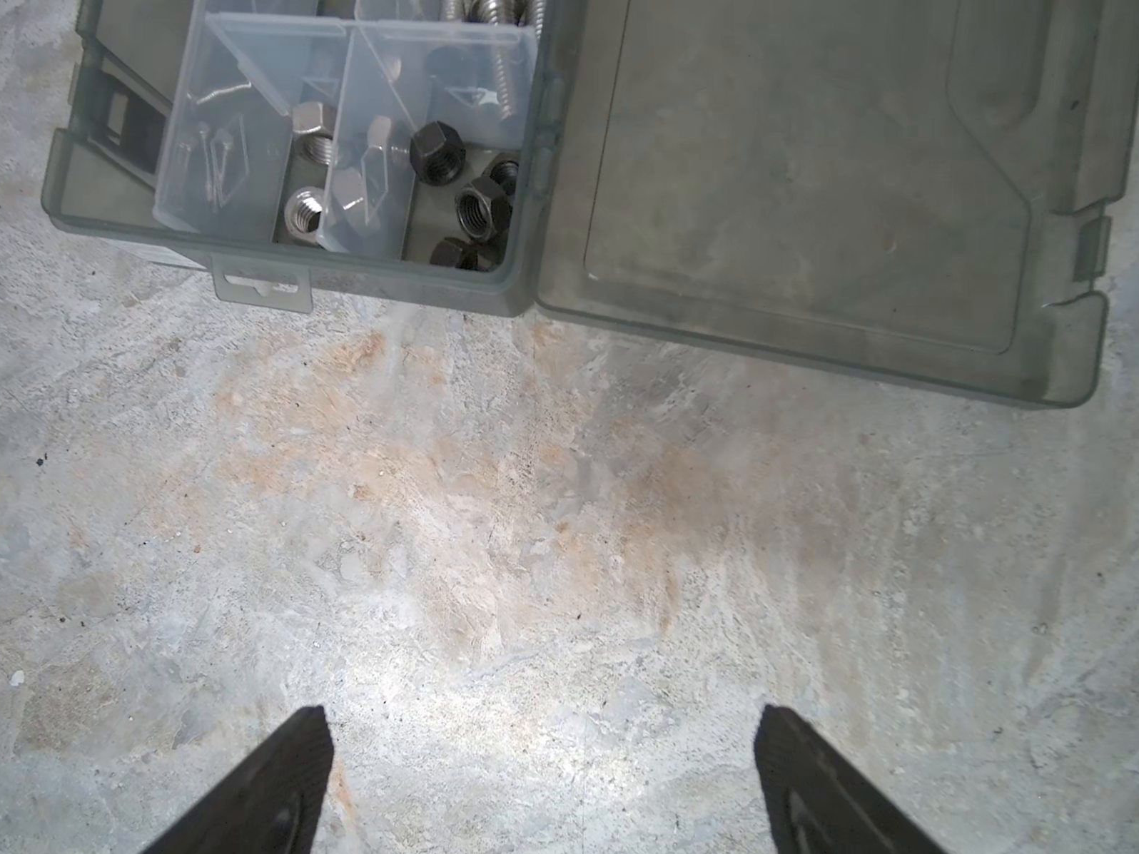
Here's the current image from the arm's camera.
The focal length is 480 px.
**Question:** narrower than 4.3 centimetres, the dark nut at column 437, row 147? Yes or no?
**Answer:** yes

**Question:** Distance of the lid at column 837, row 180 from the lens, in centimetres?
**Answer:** 19.5 centimetres

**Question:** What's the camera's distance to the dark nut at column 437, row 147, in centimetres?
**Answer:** 19.9 centimetres

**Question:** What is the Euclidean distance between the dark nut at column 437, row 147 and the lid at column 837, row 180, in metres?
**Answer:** 0.164 metres

